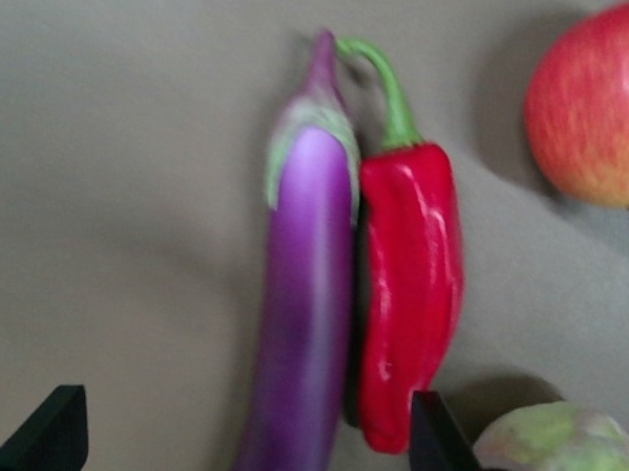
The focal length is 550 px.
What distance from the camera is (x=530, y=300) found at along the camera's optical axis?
0.845 feet

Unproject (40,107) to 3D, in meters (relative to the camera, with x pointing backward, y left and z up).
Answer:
(-0.238, 0.123, 0.058)

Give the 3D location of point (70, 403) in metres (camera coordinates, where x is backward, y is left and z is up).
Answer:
(-0.137, 0.062, -0.043)

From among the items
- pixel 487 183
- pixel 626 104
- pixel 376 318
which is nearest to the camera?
pixel 626 104

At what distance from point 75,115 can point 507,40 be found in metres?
0.193

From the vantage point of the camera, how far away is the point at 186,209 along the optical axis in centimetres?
24.7

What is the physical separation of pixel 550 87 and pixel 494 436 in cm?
13.5

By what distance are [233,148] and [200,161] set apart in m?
0.016

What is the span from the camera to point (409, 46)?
0.785 feet

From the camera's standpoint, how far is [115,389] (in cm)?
25.9

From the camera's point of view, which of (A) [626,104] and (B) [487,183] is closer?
(A) [626,104]

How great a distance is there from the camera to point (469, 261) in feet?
0.837

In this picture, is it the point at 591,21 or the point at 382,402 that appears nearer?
the point at 591,21

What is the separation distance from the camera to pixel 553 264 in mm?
255

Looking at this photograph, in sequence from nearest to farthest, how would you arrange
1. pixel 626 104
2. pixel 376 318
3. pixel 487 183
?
pixel 626 104
pixel 376 318
pixel 487 183

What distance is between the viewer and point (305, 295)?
0.722 feet

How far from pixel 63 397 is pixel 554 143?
0.601ft

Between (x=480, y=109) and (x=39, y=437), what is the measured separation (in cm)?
20.9

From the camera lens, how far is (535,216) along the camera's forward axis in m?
0.252

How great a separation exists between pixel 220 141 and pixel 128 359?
112mm

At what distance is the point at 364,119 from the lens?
244mm

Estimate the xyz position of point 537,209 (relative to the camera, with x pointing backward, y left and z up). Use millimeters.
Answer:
(-251, -100, 12)
